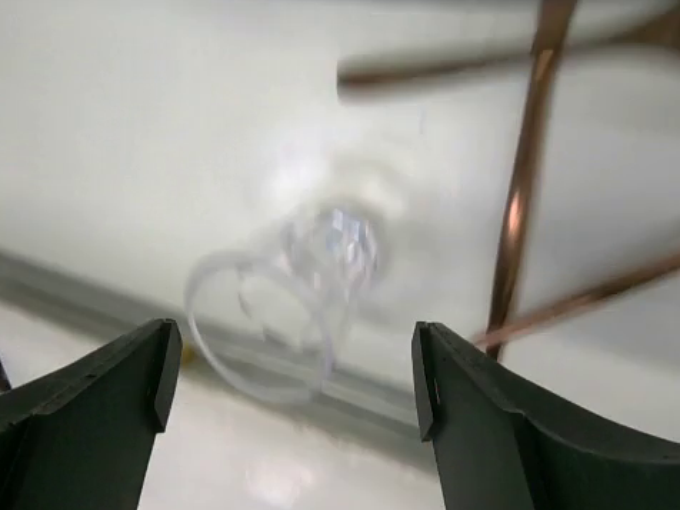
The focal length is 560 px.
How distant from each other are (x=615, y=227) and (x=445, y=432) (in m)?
0.124

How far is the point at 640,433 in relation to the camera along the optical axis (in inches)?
3.09

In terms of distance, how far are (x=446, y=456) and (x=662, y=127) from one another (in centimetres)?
13.5

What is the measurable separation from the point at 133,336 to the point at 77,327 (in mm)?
293

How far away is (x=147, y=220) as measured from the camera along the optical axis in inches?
12.13

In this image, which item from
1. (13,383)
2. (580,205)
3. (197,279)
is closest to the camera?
(580,205)

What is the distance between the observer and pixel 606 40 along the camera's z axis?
0.178 meters

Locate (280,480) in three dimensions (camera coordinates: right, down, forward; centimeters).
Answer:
(-3.9, 14.7, 36.0)

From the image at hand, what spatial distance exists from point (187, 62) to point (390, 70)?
0.096 m

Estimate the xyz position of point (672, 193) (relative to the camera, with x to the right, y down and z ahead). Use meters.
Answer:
(0.113, -0.021, 0.194)

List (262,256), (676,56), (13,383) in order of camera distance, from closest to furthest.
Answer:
1. (676,56)
2. (262,256)
3. (13,383)

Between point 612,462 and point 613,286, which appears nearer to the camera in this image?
point 612,462

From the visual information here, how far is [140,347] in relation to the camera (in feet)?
0.405

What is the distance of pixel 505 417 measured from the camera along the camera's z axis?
3.31 inches

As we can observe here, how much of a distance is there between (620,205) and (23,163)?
321mm

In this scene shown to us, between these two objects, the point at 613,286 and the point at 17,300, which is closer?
the point at 613,286

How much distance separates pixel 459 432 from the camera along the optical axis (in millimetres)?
111

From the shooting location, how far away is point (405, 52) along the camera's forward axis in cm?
20.9

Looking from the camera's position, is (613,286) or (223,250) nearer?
(613,286)

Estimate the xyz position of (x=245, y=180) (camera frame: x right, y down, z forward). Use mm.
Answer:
(-46, -35, 267)

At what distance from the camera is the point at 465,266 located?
0.240 meters

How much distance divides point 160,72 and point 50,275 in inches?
7.54

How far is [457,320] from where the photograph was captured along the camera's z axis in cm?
25.4
